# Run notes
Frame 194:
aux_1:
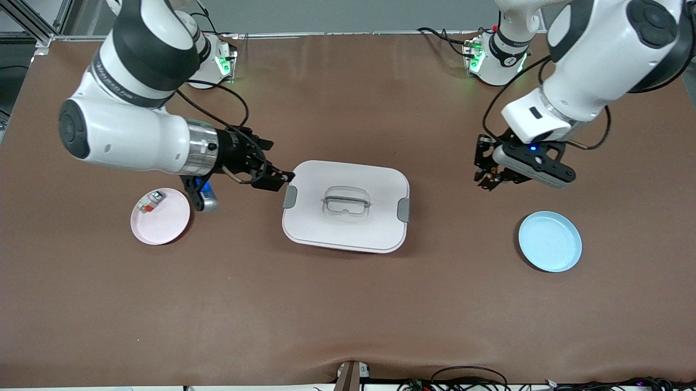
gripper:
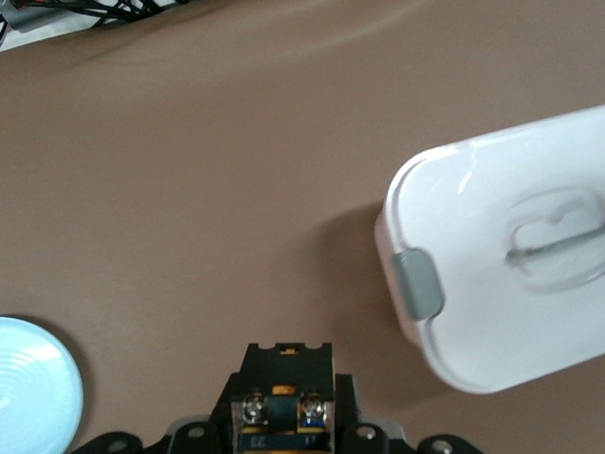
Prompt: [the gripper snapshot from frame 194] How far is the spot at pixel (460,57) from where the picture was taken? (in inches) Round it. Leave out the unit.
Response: 24

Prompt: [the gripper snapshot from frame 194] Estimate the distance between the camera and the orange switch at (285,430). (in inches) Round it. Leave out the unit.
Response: 5

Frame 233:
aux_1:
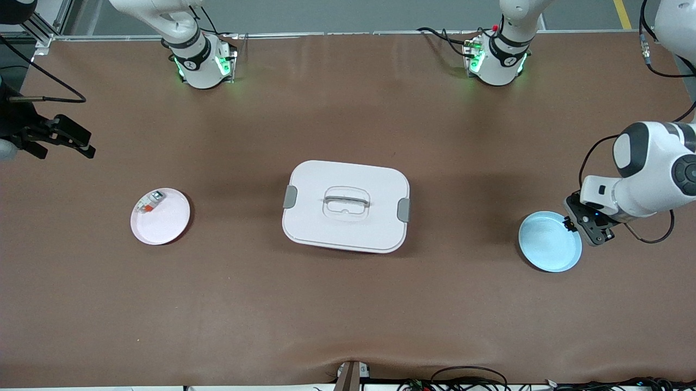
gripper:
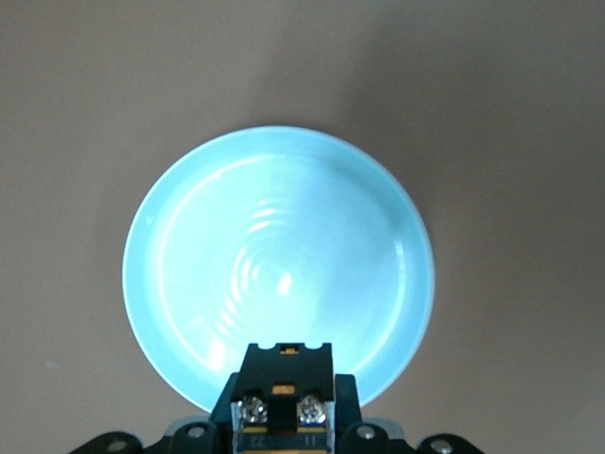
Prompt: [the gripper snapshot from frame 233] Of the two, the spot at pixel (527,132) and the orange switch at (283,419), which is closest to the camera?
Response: orange switch at (283,419)

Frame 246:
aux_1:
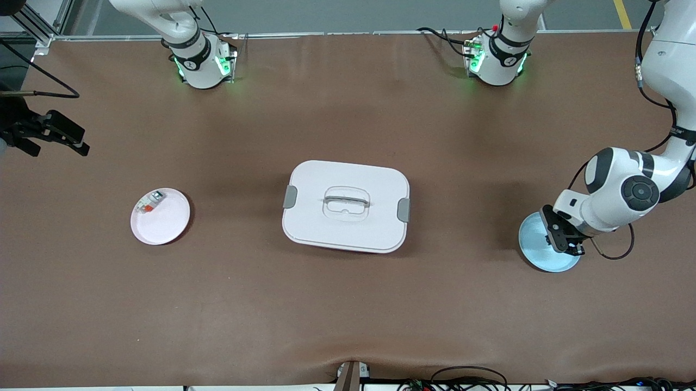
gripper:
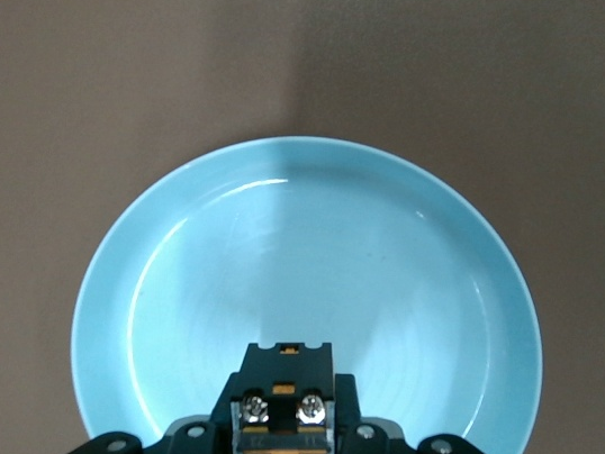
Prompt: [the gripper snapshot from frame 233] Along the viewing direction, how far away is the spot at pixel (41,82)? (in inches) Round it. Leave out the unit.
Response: 11

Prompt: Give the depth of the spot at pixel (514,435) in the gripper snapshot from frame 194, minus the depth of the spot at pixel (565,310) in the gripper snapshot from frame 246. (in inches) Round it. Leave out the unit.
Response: 14

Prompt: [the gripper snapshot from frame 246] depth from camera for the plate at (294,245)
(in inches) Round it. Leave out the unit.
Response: 7

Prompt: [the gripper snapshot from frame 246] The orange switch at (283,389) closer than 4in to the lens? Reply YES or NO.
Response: NO.

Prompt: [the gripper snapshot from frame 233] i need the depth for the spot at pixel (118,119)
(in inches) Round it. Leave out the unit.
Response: 11

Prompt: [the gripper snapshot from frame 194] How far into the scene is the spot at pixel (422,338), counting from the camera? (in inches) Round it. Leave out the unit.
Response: 16

